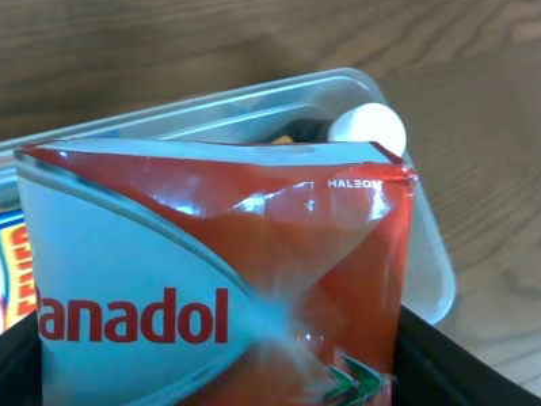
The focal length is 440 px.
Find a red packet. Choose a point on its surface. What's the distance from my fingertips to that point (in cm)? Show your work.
Where the fingertips would meet: pixel (204, 318), depth: about 9.5 cm
Red packet: pixel (220, 249), depth: about 6.8 cm
Forward = object depth - fingertip depth = 6.8 - 9.5 = -2.7 cm
Right of the fingertips: about 0.3 cm
Down from the fingertips: about -2.0 cm
Total distance = sqrt(forward^2 + right^2 + down^2) = sqrt((-2.7)^2 + 0.3^2 + (-2.0)^2) = 3.4 cm
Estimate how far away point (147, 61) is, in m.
0.30
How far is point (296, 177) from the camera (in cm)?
6.8
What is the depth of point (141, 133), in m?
0.20
